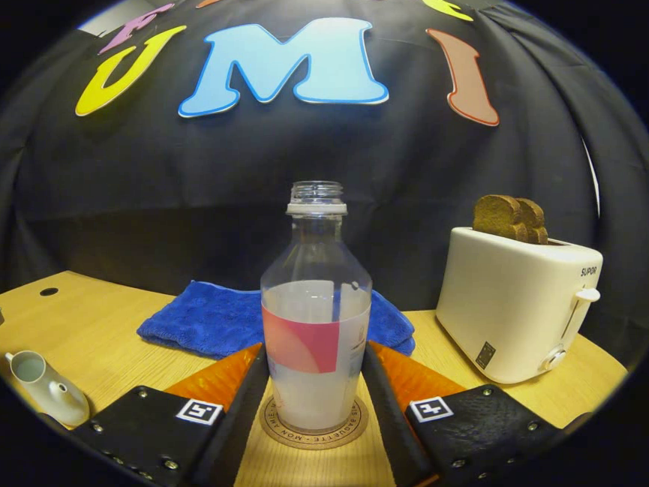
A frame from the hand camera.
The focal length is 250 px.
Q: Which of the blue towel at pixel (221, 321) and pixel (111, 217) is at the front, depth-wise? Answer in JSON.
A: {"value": "blue towel at pixel (221, 321)"}
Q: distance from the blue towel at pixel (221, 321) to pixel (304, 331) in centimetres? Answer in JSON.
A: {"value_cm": 22.1}
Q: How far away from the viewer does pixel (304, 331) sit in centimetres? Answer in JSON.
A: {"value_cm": 9.6}
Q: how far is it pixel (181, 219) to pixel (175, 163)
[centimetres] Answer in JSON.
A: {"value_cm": 11.1}
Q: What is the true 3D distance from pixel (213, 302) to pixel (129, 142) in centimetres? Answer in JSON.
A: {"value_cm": 39.1}
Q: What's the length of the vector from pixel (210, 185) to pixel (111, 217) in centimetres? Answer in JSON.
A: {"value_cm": 26.2}
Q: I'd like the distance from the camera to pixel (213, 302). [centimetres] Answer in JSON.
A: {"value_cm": 30.8}
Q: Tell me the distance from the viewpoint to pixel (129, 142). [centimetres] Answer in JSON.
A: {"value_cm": 30.5}
